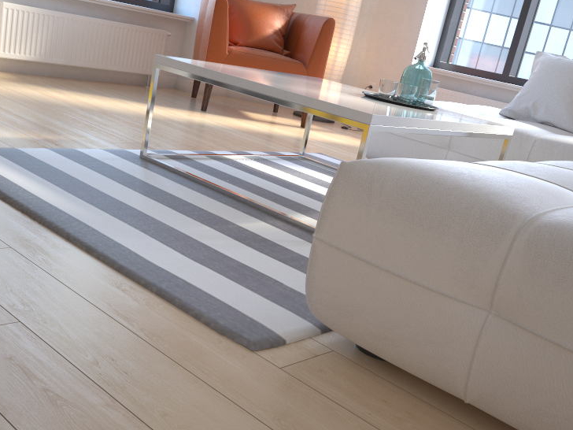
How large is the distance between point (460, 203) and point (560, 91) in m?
2.91

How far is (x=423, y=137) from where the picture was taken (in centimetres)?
372

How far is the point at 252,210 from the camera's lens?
250 centimetres

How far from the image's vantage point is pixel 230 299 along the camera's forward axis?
64.6 inches

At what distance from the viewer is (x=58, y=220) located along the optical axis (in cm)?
194

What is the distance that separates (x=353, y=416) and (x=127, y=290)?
0.62 meters

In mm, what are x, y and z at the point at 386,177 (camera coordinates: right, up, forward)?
(199, 74, 1405)

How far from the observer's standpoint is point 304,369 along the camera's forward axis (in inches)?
55.2

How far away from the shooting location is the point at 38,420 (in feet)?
3.41

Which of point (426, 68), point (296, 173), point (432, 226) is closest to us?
point (432, 226)

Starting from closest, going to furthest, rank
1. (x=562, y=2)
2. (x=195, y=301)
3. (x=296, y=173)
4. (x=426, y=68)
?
1. (x=195, y=301)
2. (x=426, y=68)
3. (x=296, y=173)
4. (x=562, y=2)

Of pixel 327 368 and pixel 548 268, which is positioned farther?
pixel 327 368

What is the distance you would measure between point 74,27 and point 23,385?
170 inches

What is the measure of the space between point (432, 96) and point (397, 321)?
1769mm

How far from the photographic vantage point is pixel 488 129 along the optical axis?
285cm

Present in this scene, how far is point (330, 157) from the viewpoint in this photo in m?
4.03

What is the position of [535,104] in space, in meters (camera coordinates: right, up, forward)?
(1.38, 0.61, 3.98)

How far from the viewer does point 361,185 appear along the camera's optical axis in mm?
1423

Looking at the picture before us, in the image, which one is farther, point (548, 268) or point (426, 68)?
point (426, 68)

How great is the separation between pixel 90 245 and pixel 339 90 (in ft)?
5.13

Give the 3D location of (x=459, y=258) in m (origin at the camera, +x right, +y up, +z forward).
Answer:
(0.31, -0.08, 1.28)

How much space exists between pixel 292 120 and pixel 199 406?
449cm

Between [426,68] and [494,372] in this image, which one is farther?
[426,68]
